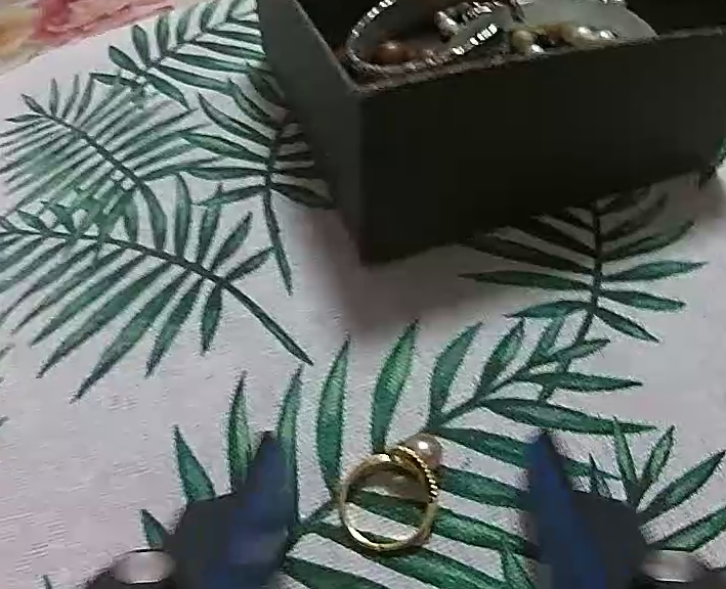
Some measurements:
| depth reading for the point at (512, 364) (centimeters) | 14.8 |
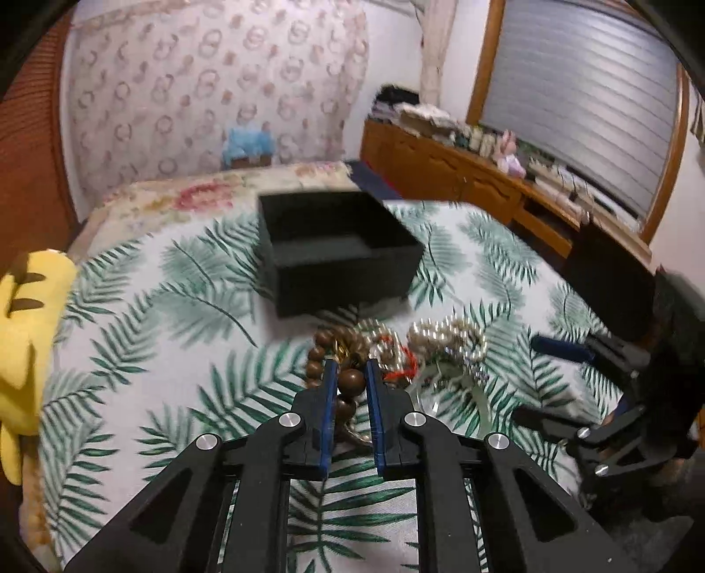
| depth reading for the point at (148, 211) (centimeters) | 82.5 |
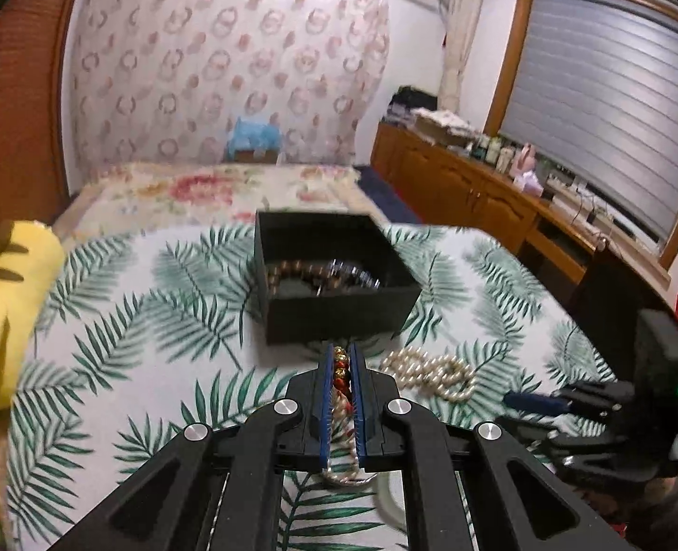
| depth reading for the point at (486, 349) (centimeters) | 27.3 |
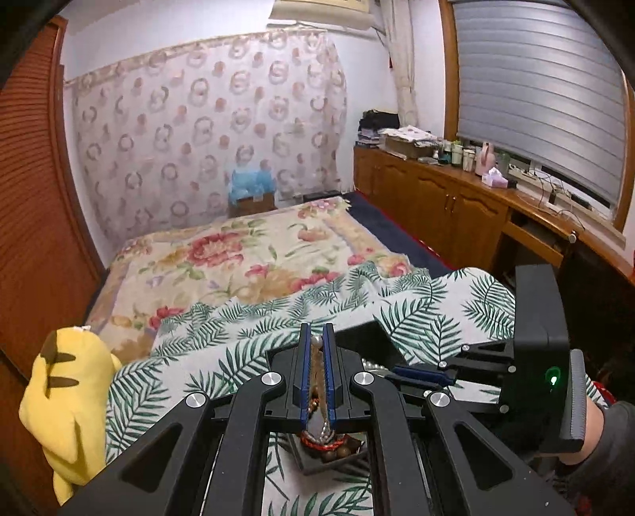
| depth reading for the point at (145, 292) (centimeters) | 77.9 |
